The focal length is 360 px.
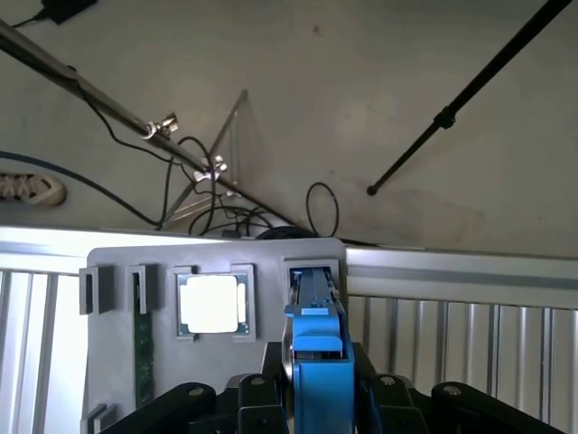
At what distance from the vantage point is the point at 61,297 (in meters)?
0.292

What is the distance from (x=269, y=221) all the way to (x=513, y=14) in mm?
1059

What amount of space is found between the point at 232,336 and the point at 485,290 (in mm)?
202

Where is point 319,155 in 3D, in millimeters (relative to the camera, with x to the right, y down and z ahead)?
(100, -213, 1149)

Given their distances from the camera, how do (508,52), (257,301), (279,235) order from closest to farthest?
(257,301), (508,52), (279,235)

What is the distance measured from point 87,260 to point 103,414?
117 millimetres

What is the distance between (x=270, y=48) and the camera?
118.2 cm

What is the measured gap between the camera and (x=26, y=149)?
1177 millimetres

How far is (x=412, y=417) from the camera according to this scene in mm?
81

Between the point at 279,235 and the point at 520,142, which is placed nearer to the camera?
the point at 279,235

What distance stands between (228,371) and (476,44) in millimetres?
1315

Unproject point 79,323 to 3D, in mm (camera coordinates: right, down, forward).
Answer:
(-173, 84, 291)

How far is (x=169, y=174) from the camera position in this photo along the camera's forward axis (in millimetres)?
1119

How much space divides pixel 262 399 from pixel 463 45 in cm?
137.7

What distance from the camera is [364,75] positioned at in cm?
116.6

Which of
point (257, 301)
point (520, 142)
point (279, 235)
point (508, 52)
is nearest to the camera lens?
point (257, 301)

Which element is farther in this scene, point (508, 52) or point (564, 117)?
point (564, 117)

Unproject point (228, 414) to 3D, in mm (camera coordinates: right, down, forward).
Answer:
(-16, 50, 92)

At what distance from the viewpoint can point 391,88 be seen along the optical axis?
1161mm

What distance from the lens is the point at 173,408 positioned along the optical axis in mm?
89

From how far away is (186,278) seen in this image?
275 mm

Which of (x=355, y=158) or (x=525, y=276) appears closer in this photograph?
(x=525, y=276)

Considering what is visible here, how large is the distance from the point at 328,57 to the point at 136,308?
111.8cm
